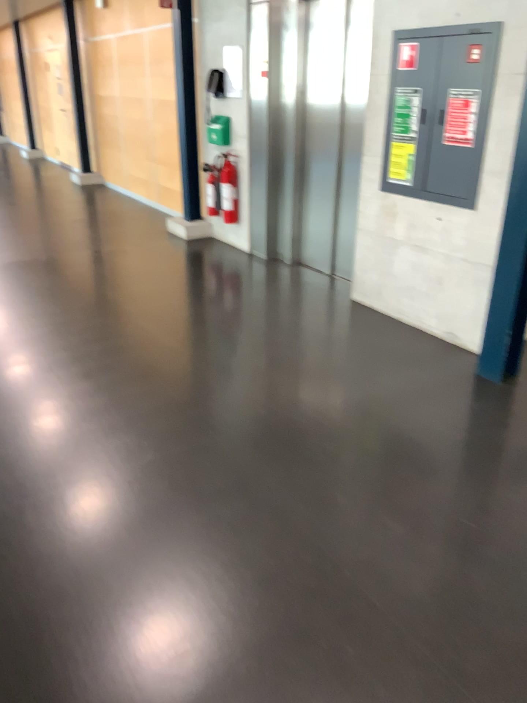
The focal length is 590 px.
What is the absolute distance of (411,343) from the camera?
3.76 metres

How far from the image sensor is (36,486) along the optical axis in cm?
239

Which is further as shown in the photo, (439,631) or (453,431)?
(453,431)

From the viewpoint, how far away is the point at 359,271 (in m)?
4.38

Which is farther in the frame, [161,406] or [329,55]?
[329,55]

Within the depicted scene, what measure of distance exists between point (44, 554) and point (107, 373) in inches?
55.8

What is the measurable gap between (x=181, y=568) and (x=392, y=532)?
0.77 meters

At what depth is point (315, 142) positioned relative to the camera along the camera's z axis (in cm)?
493

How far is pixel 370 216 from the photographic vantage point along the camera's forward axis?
4145 mm

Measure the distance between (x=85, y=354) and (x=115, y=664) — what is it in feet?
7.23

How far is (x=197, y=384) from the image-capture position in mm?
3215

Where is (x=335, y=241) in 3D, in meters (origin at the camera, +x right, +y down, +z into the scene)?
(0.61, -0.87, 4.98)

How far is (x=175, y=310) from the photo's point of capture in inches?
168

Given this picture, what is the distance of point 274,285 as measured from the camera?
4.83 metres

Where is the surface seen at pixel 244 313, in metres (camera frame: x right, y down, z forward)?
(-0.13, -0.22, 4.22)

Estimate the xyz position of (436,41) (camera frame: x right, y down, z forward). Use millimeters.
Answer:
(992, -1724, 3352)

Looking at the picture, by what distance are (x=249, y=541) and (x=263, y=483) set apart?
1.13 ft

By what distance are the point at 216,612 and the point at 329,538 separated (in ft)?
1.65

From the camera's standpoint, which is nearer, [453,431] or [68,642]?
[68,642]

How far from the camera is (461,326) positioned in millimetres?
3631

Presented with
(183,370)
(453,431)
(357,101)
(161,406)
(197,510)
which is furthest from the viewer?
(357,101)

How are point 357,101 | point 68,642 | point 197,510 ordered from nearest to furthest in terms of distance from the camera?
point 68,642, point 197,510, point 357,101

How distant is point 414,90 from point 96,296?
2714 mm
